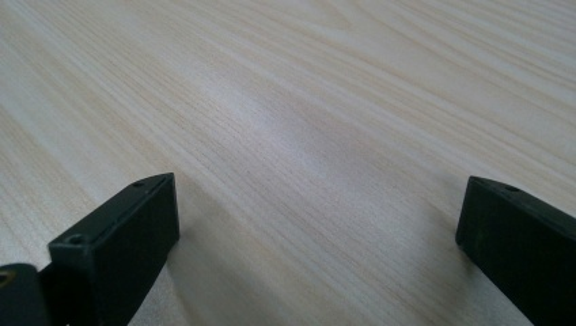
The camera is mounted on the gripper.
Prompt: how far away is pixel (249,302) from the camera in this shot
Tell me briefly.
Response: Roughly 8.9 centimetres from the viewpoint.

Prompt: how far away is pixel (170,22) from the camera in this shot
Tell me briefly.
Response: Roughly 14.4 centimetres from the viewpoint.

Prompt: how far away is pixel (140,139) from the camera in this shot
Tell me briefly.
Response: Roughly 11.5 centimetres from the viewpoint.

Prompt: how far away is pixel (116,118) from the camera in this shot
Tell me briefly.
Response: Roughly 11.9 centimetres from the viewpoint.

